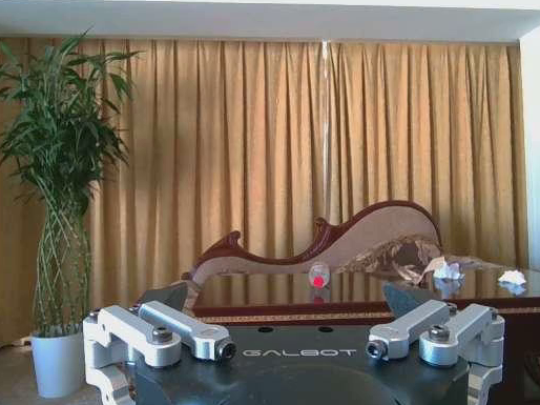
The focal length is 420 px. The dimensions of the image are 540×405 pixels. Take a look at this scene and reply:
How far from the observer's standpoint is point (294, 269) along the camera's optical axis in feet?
8.707

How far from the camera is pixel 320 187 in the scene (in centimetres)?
328.1

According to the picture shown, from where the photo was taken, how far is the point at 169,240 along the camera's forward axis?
10.450 feet

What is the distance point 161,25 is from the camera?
9.155 ft

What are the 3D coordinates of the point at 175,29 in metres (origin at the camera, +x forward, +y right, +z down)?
(2.864, -0.661, -1.210)

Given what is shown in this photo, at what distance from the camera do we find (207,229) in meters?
3.204

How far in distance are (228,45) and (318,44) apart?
0.720 metres

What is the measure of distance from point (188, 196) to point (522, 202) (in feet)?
8.798

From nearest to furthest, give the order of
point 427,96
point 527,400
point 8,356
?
point 527,400 < point 8,356 < point 427,96

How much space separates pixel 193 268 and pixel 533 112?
8.473 feet

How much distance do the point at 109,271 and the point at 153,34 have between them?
70.49 inches

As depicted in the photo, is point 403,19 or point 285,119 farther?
point 285,119

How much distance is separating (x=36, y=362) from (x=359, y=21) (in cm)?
288.9

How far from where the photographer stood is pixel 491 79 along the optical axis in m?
3.456

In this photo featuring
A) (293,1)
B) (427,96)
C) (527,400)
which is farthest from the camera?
(427,96)

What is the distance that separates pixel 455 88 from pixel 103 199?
116.81 inches

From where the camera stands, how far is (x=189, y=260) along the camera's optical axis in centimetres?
317.7

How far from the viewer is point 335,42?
3.314 m

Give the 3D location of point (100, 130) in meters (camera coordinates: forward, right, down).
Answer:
(2.475, -1.026, -0.432)

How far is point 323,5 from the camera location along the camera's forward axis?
248.0cm

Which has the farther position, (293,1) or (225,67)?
(225,67)

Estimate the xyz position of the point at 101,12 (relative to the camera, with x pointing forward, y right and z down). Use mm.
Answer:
(2530, -1052, -1187)

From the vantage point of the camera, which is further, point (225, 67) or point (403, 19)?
point (225, 67)
